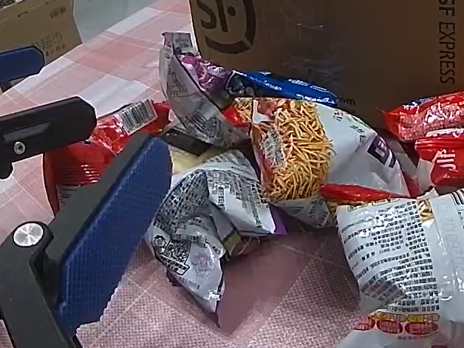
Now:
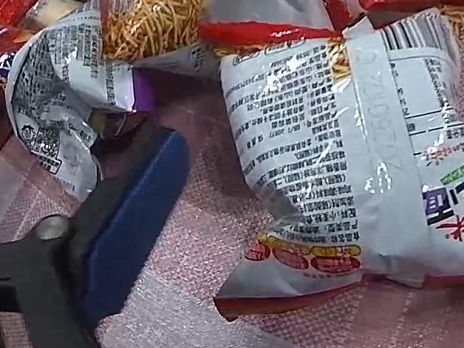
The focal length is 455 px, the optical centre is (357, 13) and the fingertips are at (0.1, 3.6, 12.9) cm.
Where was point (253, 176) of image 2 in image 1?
[366, 277]
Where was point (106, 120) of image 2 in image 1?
[239, 240]
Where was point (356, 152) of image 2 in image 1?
[439, 259]
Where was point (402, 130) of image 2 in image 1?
out of view
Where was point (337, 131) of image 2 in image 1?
[426, 248]
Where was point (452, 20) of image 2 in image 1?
out of view
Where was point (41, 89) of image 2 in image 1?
[187, 210]
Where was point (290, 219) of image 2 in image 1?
[395, 297]
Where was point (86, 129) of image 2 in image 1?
[218, 245]
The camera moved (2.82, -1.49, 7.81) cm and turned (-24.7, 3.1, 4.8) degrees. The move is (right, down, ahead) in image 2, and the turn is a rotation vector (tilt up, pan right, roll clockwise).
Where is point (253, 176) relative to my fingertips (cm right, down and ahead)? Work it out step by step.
Same point in image 1: (366, 277)
Lens distortion: too large to triangulate
Depth by eye ≈ 11.5 cm
Right of the camera ≈ -2.8 cm
Down from the camera ≈ 4.4 cm
Offset = (right, down, depth) - fingertips = (-2.8, 4.4, 11.5) - (0.1, 3.6, 12.9) = (-2.9, 0.8, -1.4) cm
Would the fingertips close on that exact spot? maybe
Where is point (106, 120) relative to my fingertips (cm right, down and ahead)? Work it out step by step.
Same point in image 1: (239, 240)
Lens distortion: too large to triangulate
Depth by eye ≈ 14.7 cm
Right of the camera ≈ -9.3 cm
Down from the camera ≈ 4.0 cm
Offset = (right, down, depth) - fingertips = (-9.3, 4.0, 14.7) - (0.1, 3.6, 12.9) = (-9.4, 0.4, 1.8) cm
Would the fingertips close on that exact spot? no
